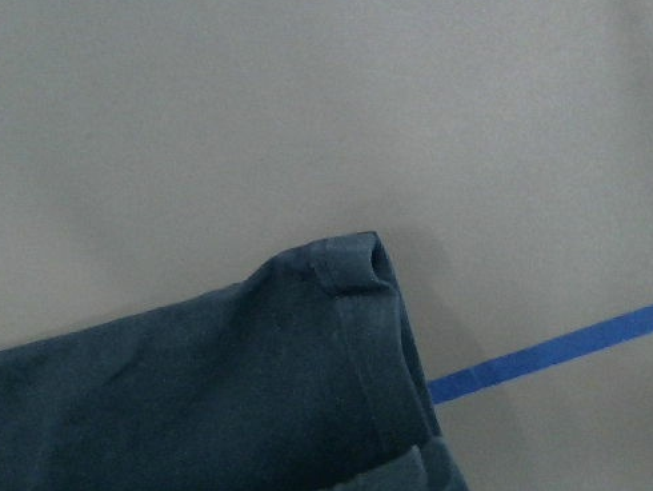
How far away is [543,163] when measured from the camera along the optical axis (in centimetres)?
20.8

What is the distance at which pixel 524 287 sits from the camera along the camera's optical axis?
0.219 metres

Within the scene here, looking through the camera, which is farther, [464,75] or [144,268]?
[144,268]

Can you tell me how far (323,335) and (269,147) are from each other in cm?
6.9

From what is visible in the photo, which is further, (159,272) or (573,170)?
(159,272)

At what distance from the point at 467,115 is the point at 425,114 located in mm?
14

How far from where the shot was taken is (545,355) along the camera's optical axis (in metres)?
0.224

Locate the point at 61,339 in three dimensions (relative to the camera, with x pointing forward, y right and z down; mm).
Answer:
(236, -102, 36)

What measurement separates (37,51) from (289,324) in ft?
0.442

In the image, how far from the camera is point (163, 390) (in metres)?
0.234

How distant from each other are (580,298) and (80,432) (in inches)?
7.61

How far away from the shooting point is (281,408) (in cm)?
22.8

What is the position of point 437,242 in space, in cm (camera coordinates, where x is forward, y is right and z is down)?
(21.8, 3.9, -0.1)

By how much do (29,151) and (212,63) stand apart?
0.255ft

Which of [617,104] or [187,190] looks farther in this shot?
[187,190]

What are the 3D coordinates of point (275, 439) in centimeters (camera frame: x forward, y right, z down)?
(23.0, -1.9, 7.1)

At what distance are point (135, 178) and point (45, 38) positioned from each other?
0.194 feet

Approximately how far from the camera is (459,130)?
0.209 m

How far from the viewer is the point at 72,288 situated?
0.236 meters

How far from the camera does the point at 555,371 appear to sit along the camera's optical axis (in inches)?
8.87

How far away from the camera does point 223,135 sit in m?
0.217
